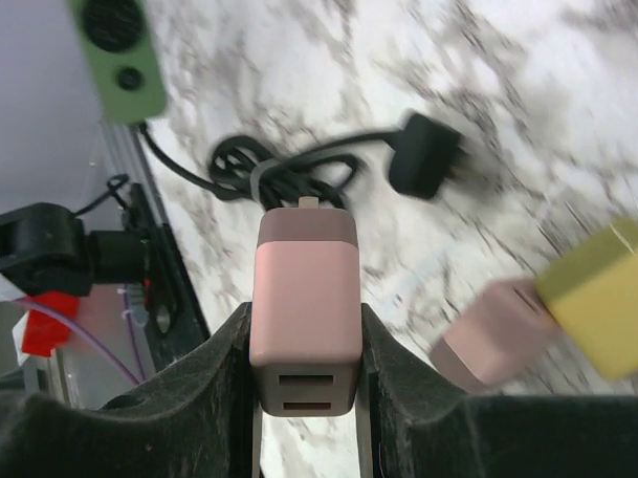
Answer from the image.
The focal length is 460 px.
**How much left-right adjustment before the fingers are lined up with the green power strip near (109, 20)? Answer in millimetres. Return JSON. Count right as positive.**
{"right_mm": -128}

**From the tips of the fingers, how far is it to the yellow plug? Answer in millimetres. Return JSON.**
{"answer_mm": 104}

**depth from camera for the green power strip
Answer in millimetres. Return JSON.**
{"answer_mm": 278}

